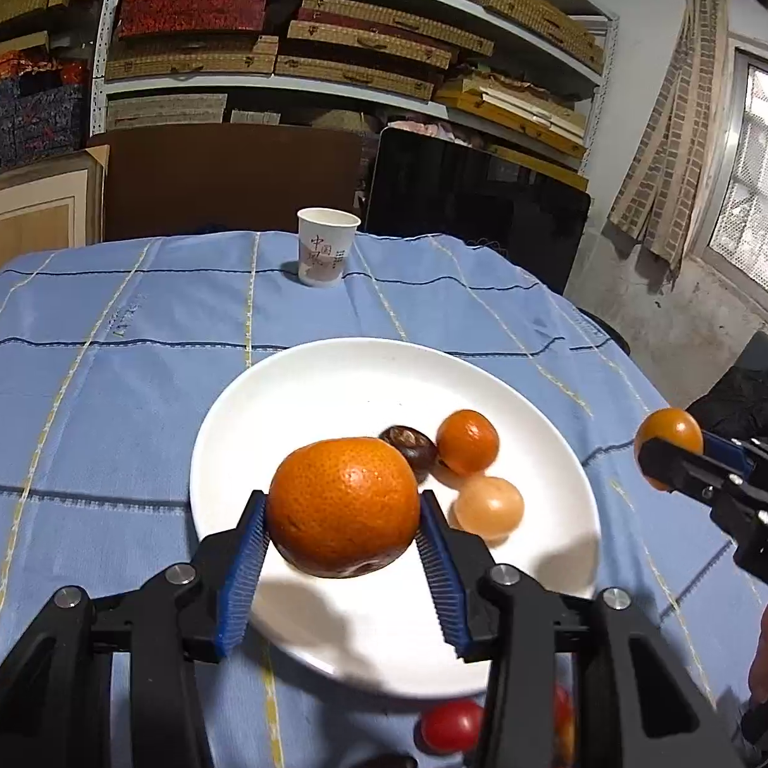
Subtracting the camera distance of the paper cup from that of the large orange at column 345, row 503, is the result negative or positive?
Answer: Negative.
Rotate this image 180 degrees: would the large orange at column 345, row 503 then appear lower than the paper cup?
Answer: No.
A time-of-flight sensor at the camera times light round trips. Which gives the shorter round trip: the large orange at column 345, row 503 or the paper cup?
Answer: The large orange.
